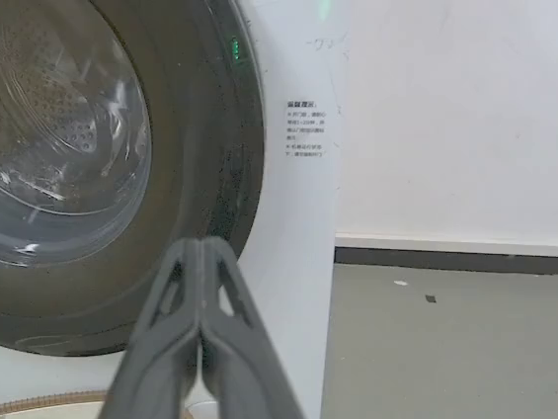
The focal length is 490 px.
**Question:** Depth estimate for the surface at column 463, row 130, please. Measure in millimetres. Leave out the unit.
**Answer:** 921

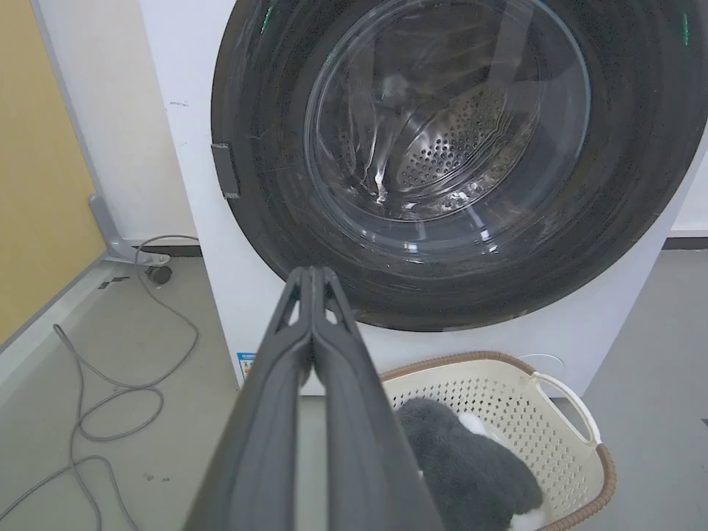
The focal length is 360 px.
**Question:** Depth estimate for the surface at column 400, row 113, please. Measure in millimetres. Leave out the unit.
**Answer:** 433

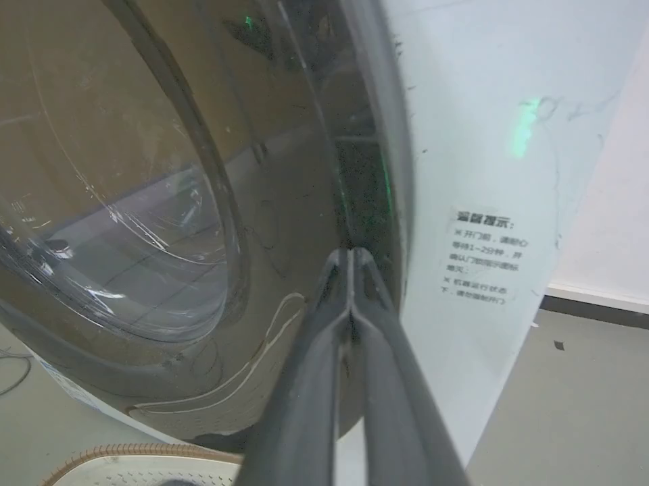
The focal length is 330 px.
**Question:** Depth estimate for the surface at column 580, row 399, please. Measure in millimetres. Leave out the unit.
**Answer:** 566

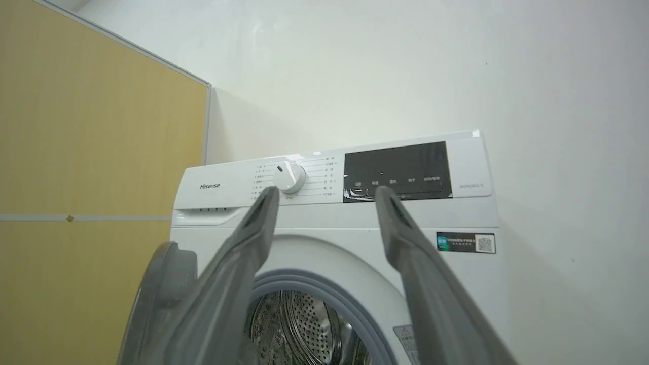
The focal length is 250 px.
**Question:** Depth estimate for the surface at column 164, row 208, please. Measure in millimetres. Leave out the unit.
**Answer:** 1037

